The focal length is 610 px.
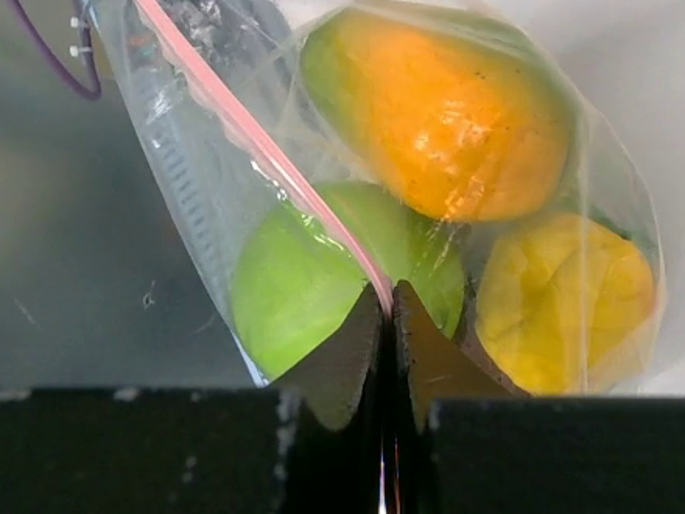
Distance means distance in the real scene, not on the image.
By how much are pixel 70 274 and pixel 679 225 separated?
49.0 centimetres

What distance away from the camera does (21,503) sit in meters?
0.033

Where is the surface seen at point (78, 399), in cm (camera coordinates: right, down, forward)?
(-1.5, 0.8, 3.6)

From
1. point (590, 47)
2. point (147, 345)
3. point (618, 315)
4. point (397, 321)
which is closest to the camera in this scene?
point (397, 321)

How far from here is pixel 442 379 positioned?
0.088 meters

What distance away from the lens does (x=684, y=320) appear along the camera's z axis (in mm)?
350

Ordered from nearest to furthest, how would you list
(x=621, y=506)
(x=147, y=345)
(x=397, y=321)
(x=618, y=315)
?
(x=621, y=506)
(x=397, y=321)
(x=618, y=315)
(x=147, y=345)

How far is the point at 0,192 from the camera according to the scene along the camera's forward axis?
0.603 metres

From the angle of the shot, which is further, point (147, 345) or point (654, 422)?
point (147, 345)

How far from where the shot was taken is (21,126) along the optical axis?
599 millimetres

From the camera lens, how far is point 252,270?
0.711 ft

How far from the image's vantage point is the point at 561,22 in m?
0.391

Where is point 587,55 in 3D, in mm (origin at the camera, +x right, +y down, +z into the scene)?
(162, -133, 383)

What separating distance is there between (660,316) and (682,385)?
0.043m

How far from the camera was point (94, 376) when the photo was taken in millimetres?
537

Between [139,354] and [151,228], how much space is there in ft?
0.343

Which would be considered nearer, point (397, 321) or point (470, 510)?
point (470, 510)

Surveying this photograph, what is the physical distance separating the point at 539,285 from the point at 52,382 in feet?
1.547

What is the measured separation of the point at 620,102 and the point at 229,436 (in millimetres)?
401

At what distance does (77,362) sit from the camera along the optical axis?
21.48 inches

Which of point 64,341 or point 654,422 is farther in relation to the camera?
point 64,341

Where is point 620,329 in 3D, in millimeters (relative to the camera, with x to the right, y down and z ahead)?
(111, 29, 236)

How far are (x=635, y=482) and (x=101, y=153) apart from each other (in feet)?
1.900
